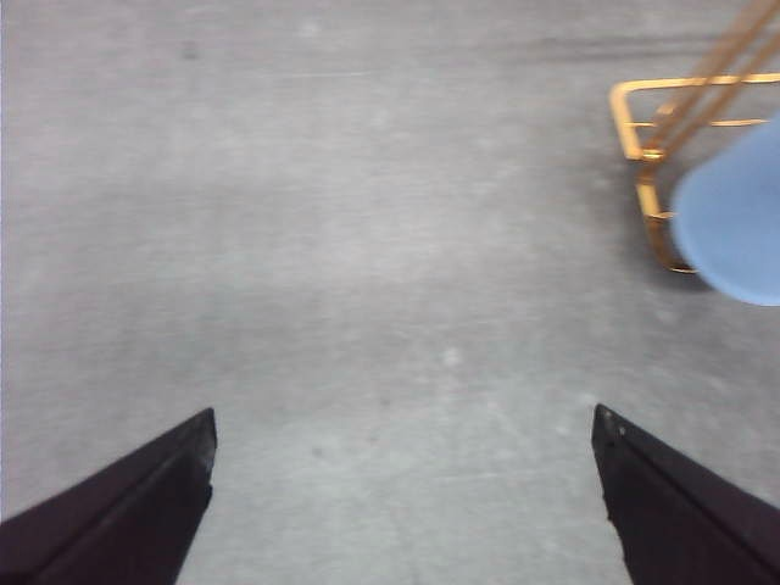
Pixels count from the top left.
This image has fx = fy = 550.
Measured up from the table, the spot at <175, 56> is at 0 cm.
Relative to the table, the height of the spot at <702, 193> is 6 cm.
